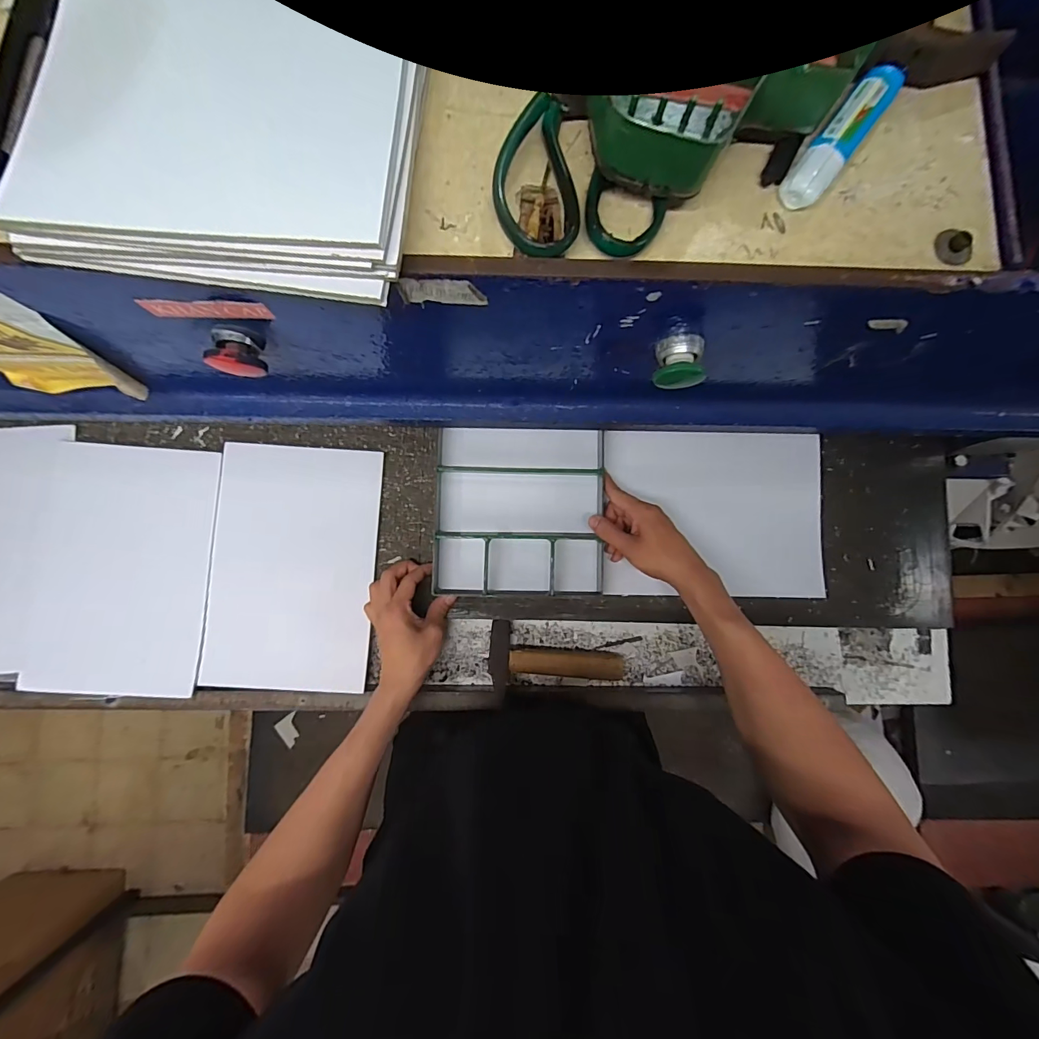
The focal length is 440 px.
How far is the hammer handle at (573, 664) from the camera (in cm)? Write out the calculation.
Endpoints: (508, 660), (624, 667)
True span ≈ 14.9 cm
Span in pixels = √((624 − 508)² + (667 − 660)²) = 116 px
Depth = focal length × true span ÷ span in pixels = 440 × 14.9 ÷ 116 = 56.5 cm
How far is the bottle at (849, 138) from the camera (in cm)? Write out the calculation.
Endpoints: (898, 67), (785, 208)
True span ≈ 10.9 cm
Span in pixels = √((898 − 785)² + (208 − 67)²) = 181 px
Depth = focal length × true span ÷ span in pixels = 440 × 10.9 ÷ 181 = 26.5 cm
